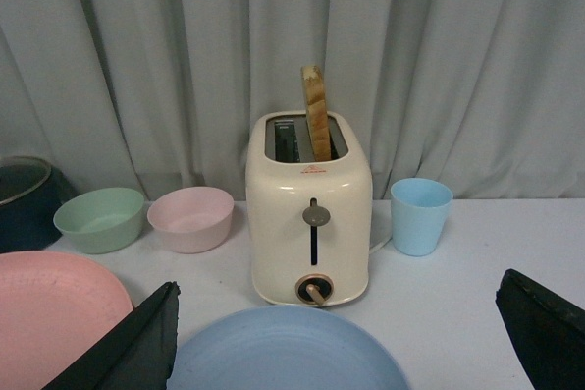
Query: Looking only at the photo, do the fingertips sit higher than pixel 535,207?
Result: No.
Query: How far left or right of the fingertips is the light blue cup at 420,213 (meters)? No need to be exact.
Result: Just about 0.15 m right.
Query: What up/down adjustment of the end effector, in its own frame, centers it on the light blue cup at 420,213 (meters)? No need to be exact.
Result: The gripper should go 0.18 m down.
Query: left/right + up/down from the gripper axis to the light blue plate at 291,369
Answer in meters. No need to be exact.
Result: Shift 0.01 m left and 0.25 m down.
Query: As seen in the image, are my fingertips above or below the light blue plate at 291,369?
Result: In the image, the fingertips are above the light blue plate at 291,369.
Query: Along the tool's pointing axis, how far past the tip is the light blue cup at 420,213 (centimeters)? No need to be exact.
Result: About 32 cm.
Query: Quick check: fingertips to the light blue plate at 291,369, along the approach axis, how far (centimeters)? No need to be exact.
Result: Looks like 16 cm.
